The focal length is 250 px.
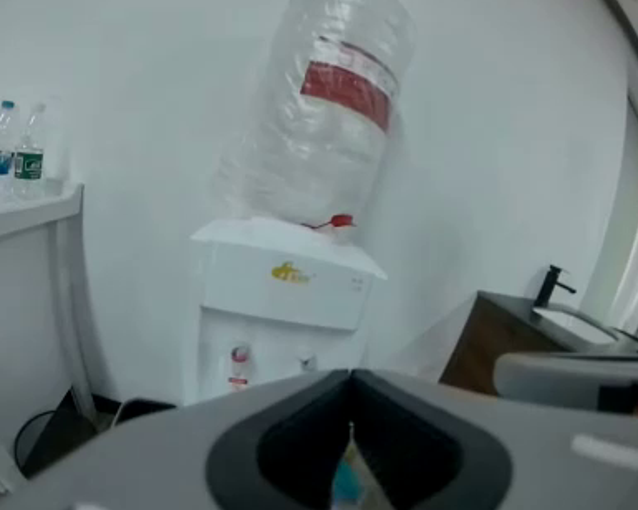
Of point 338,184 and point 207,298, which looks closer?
point 207,298

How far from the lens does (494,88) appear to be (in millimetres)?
544

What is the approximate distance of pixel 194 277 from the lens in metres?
0.315

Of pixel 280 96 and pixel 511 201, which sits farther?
pixel 511 201

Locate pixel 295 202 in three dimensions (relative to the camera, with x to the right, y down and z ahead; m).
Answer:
(-0.034, -0.076, 0.361)

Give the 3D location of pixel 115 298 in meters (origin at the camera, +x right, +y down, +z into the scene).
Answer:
(-0.515, 0.113, 0.541)

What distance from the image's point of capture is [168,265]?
0.543 m

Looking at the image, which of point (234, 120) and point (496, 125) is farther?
point (496, 125)

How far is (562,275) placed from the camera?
768mm

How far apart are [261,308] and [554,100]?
45.05 inches

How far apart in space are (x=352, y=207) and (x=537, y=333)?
0.643m

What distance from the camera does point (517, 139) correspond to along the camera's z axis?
60.7 centimetres

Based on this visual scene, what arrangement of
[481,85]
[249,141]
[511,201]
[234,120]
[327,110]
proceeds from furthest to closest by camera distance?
[511,201]
[481,85]
[234,120]
[249,141]
[327,110]

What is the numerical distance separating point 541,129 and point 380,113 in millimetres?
747

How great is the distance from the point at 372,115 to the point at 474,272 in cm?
63.5

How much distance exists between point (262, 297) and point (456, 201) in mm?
586

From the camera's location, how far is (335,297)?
34.9 centimetres

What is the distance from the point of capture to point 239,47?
0.426 meters

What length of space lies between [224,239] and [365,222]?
1.232 feet

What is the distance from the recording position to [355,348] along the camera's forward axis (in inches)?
15.31

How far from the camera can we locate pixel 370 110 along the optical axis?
12.90 inches

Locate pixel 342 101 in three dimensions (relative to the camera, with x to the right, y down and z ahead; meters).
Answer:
(0.029, -0.211, 0.308)

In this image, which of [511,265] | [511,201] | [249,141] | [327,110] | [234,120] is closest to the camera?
[327,110]
